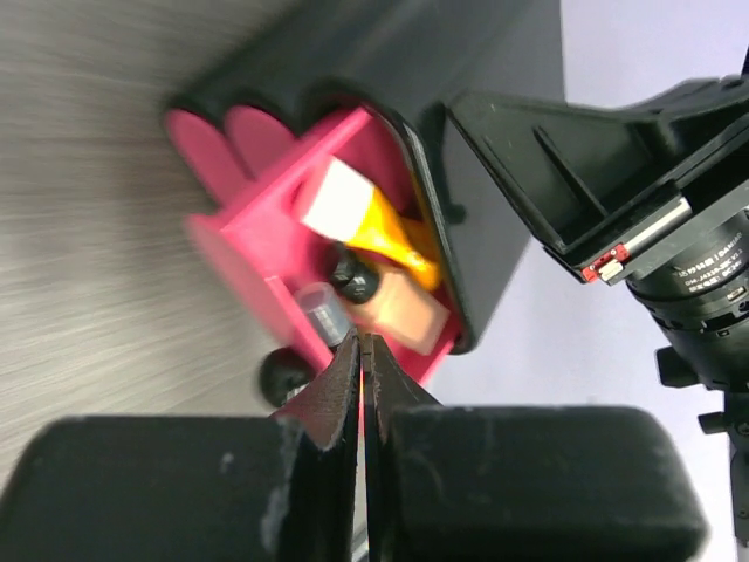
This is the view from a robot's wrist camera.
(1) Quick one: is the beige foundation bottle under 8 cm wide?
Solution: yep
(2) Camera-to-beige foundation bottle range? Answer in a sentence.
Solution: As far as I can tell, the beige foundation bottle is 24.5 cm from the camera.
